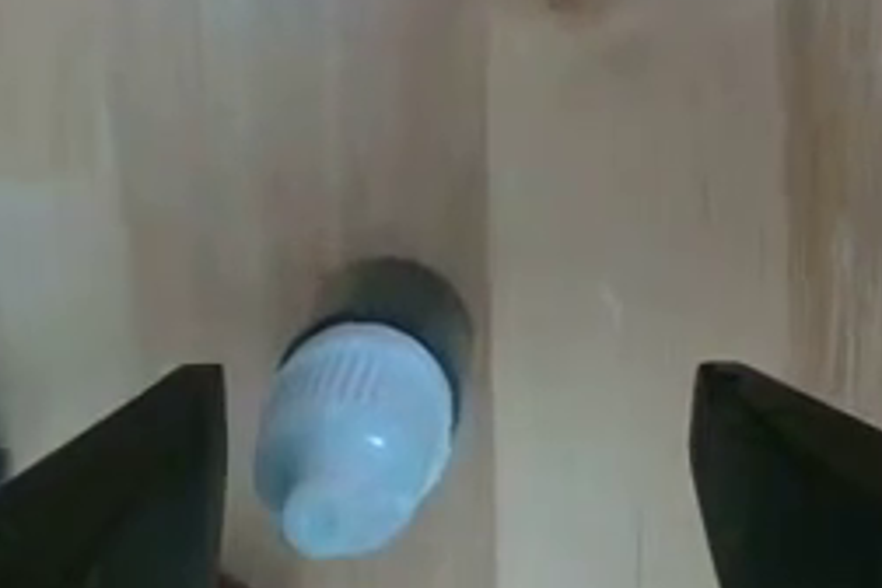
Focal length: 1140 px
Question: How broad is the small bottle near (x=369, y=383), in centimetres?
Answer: 1.7 cm wide.

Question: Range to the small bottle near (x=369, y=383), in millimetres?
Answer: Depth: 104 mm.

